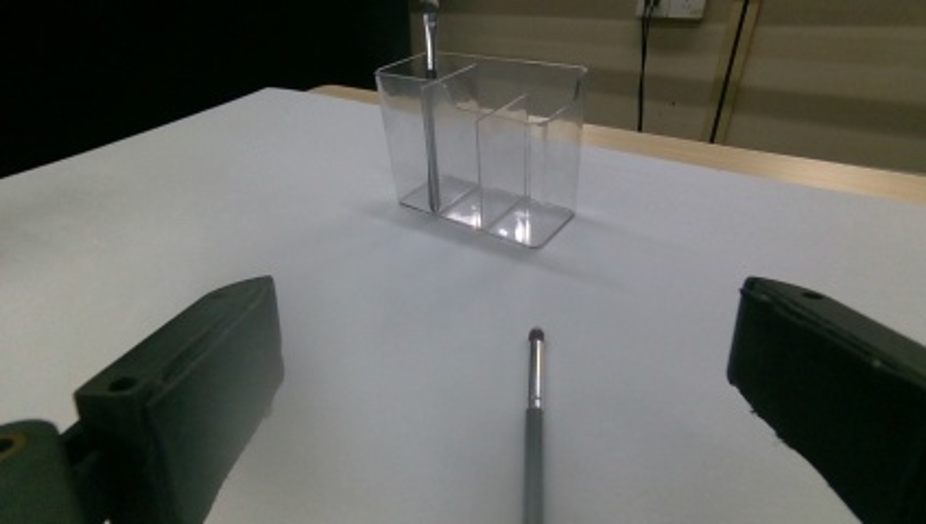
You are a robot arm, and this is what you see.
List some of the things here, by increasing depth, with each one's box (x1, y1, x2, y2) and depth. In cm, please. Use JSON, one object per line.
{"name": "makeup brush", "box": [522, 327, 546, 524], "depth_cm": 18.3}
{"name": "clear plastic organizer", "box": [376, 55, 587, 247], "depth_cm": 28.4}
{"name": "makeup brush", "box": [422, 0, 439, 79], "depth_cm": 34.1}

